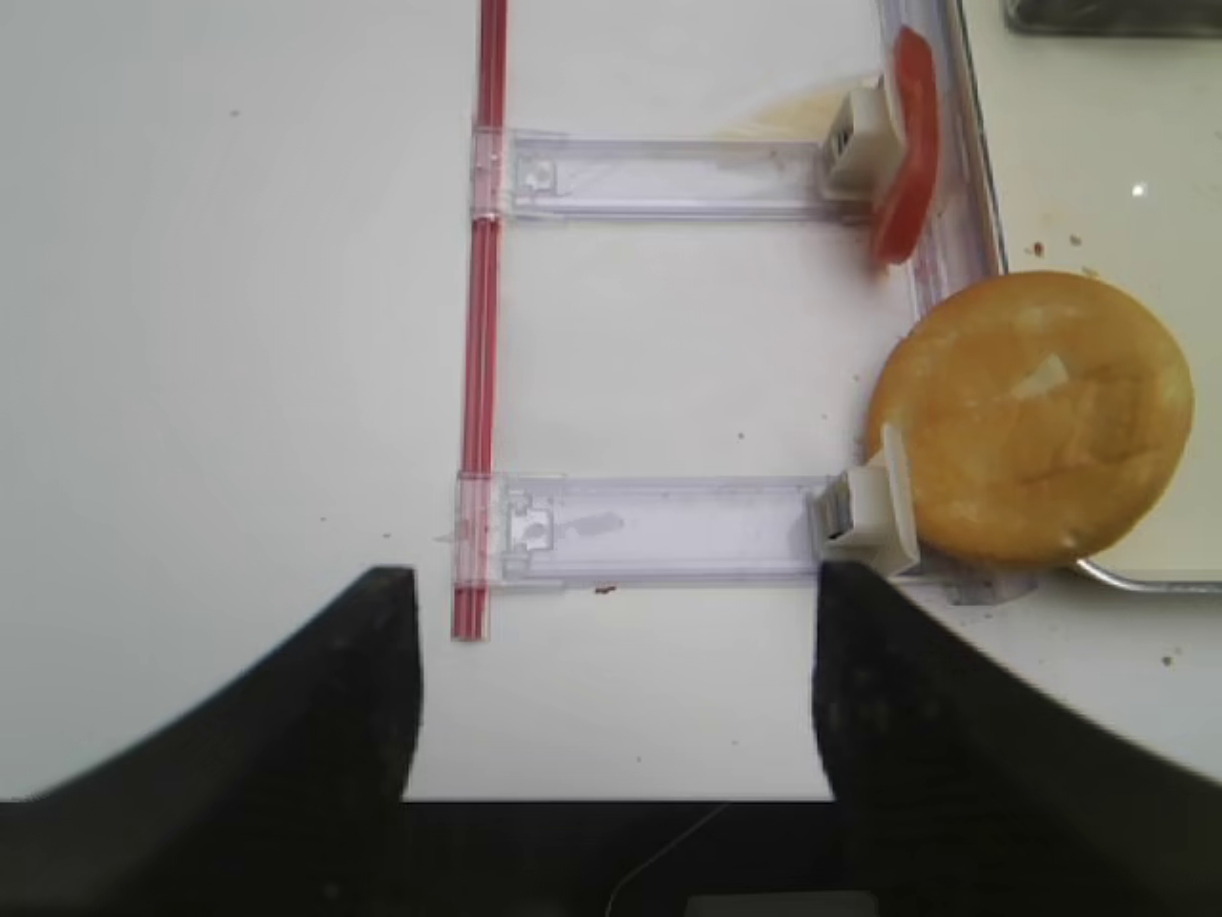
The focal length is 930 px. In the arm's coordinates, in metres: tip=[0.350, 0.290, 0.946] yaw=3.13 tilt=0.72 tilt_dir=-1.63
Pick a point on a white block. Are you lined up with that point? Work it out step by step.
White block: pixel (873, 520)
Spot straight below the gripper: (589, 701)
Error right in the image ≈ 0.082 m
Error up in the image ≈ 0.048 m
Image right, in the arm's axes = (cos(yaw), sin(yaw)) = (cos(3.13), sin(3.13)) = (-1.000, 0.012)
Image up, in the arm's axes = (-sin(yaw), cos(yaw)) = (-0.012, -1.000)
Move = error right * image right + error up * image up = 0.082 * (-1.000, 0.012) + 0.048 * (-0.012, -1.000) = (-0.083, -0.047) m
Goal = tip + move = (0.350, 0.290) + (-0.083, -0.047) = (0.267, 0.243) m
Length of the move = sqrt((-0.083)^2 + (-0.047)^2) = 0.095 m
Lined up (within 0.02 m)? 0.095 >= 0.02, so no
